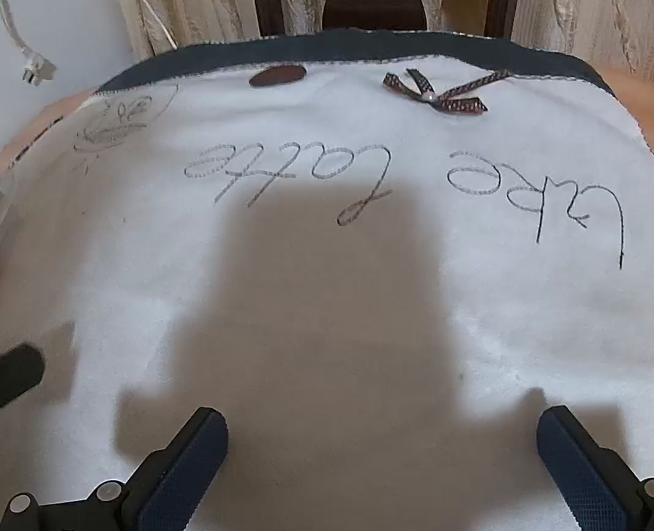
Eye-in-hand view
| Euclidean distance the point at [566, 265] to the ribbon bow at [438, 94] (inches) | 6.3 |
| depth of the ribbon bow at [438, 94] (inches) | 9.4 |
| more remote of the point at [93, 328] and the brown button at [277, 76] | brown button at [277, 76] |
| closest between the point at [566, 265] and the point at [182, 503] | point at [182, 503] |
